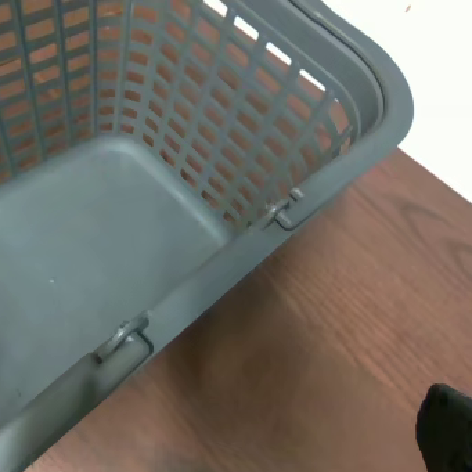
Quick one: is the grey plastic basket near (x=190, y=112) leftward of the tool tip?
Yep.

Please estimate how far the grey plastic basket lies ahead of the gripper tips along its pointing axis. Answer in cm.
38.6 cm ahead.

